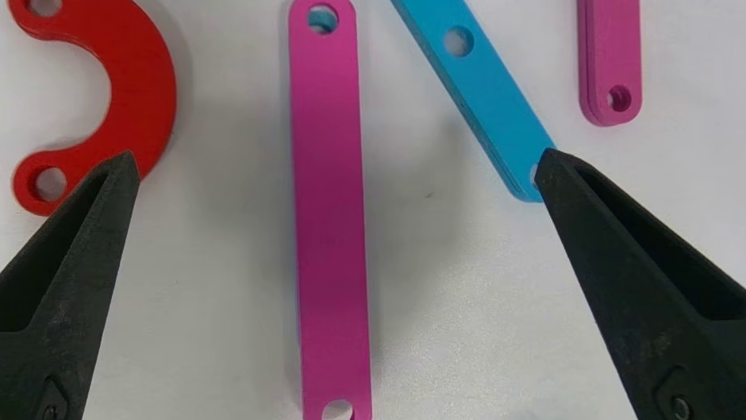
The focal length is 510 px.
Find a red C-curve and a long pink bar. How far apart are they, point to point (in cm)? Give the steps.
Red C-curve: at (98, 21), depth: about 14.2 cm
Long pink bar: at (324, 45), depth: about 14.7 cm
Offset in the image plane: about 6.3 cm
Depth offset = 14.7 - 14.2 = 0.5 cm
Total distance = sqrt(offset in the image plane^2 + depth offset^2) = sqrt(6.3^2 + 0.5^2) = 6.3 cm
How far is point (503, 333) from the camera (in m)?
0.16
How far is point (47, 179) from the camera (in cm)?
14.3
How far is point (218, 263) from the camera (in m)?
0.15
